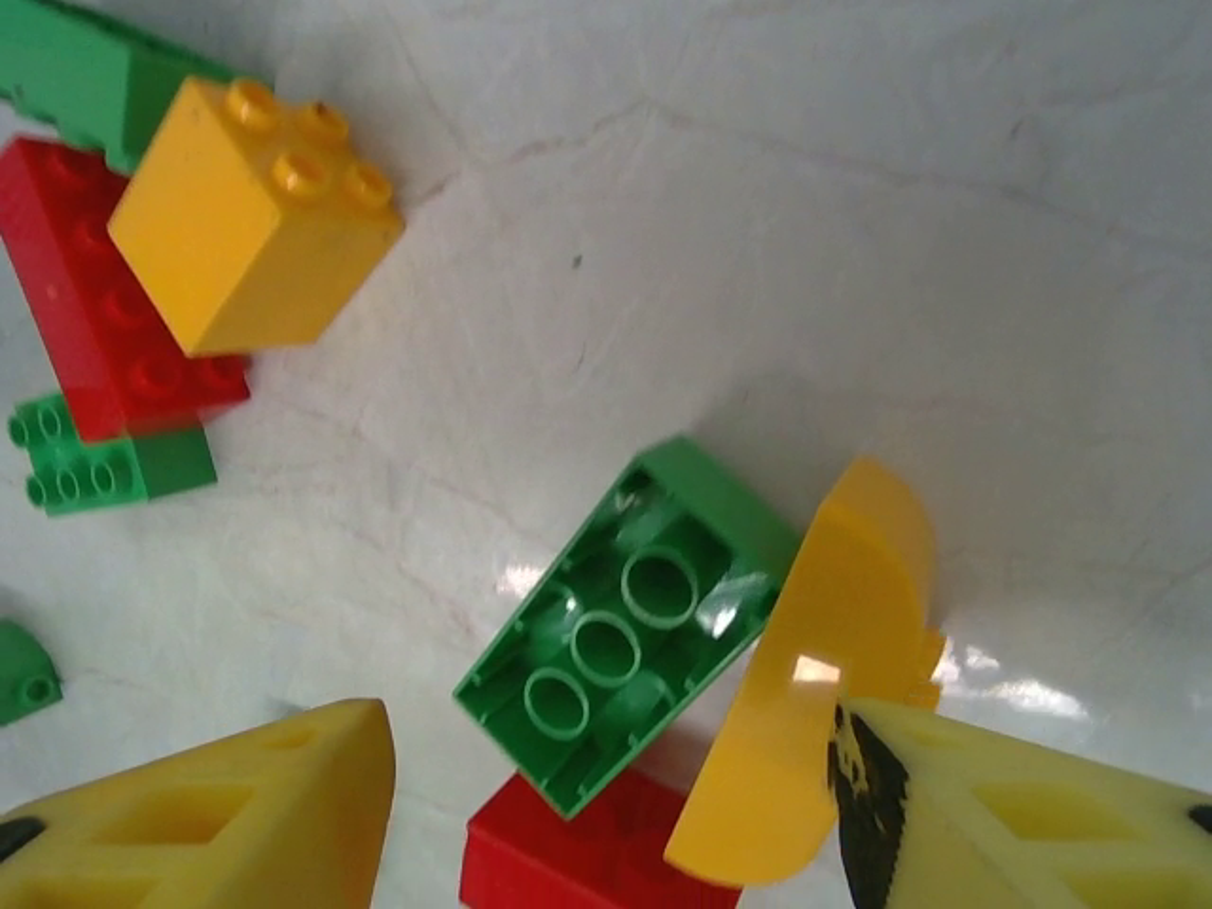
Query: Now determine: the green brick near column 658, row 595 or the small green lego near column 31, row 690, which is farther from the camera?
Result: the small green lego
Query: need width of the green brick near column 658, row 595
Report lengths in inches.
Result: 1.2 in
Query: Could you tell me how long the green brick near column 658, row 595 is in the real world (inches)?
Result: 2.6 in
